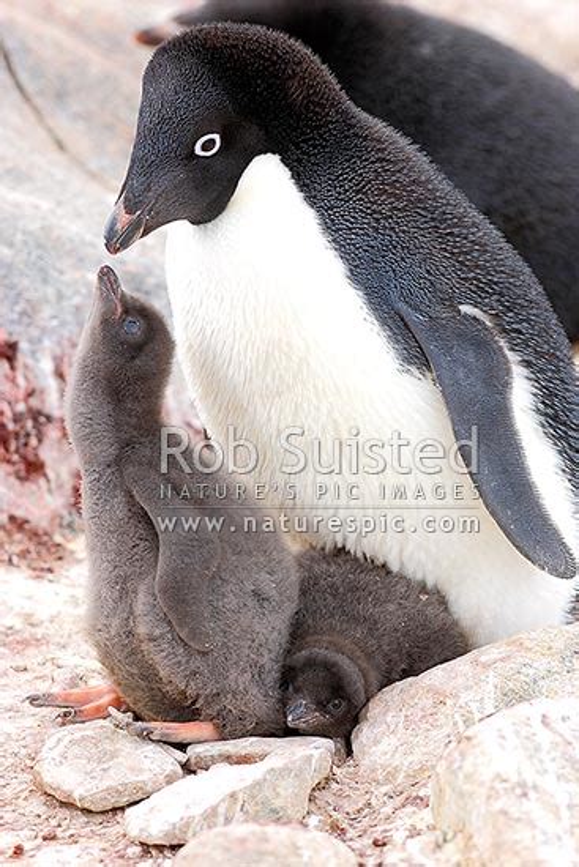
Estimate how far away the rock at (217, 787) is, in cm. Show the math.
Edges: (125, 833), (332, 766)
Physical span ≈ 35.8 cm
Span in pixels = sqrt((332 - 125)^2 + (833 - 766)^2) = 218 px
Focal length ≈ 3040 px
Depth = focal length * physical span / span in pixels = 3040 * 35.8 / 218 = 499.2 cm
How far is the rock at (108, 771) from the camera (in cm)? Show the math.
Edges: (47, 738), (162, 788)
Physical span ≈ 22.4 cm
Span in pixels = sqrt((162 - 47)^2 + (788 - 738)^2) = 125 px
Depth = focal length * physical span / span in pixels = 3040 * 22.4 / 125 = 544.8 cm
